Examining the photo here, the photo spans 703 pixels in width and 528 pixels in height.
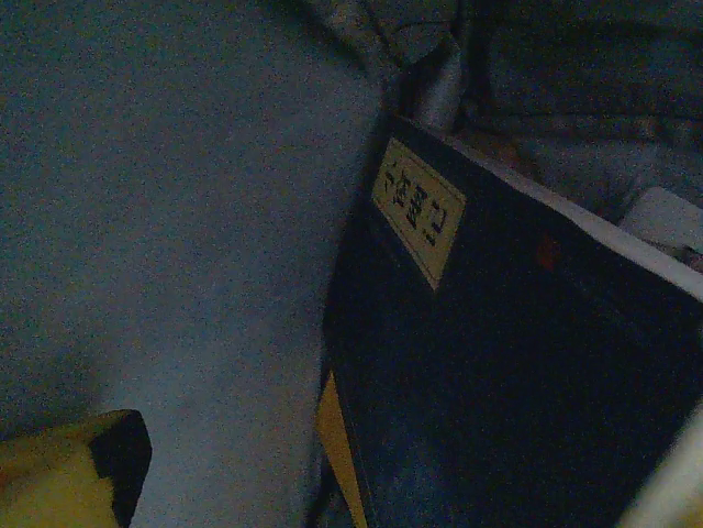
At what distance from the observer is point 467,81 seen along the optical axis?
0.176m

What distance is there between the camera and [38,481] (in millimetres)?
64

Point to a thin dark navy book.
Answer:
(527,363)

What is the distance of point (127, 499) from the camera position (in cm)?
8.6

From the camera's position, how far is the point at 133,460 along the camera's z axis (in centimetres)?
8.8

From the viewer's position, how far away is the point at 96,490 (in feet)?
0.250

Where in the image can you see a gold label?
[417, 209]

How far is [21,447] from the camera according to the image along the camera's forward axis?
74 mm
